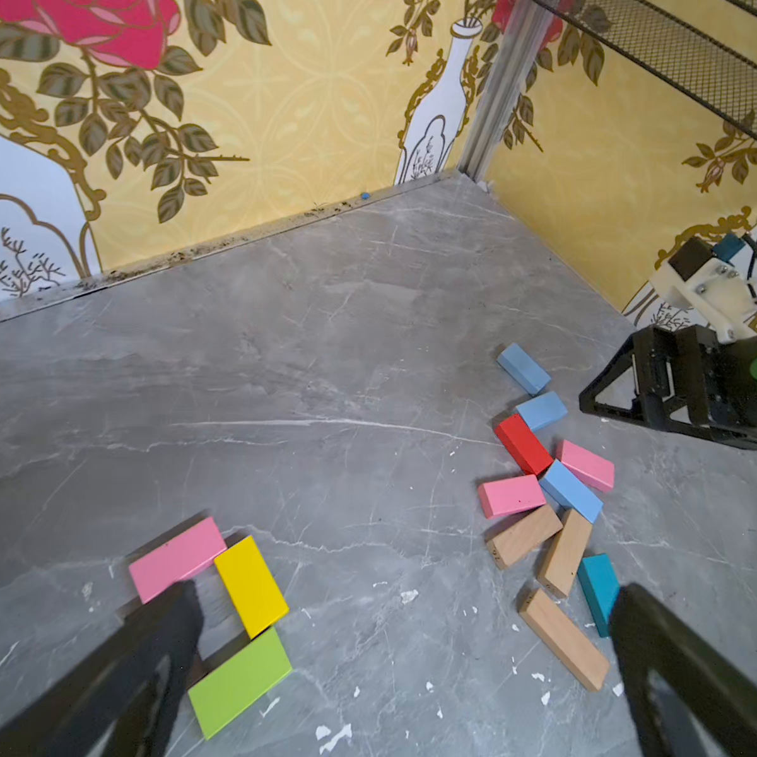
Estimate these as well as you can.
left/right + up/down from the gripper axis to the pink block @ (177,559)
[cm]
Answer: 16.0cm left, then 16.9cm down
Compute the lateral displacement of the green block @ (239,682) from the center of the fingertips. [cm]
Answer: 10.5cm left
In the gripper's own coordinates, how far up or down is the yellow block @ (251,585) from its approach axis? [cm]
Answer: 18.8cm down
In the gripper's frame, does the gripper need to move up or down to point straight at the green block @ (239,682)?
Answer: Down
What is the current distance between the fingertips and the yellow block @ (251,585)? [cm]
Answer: About 26.1cm
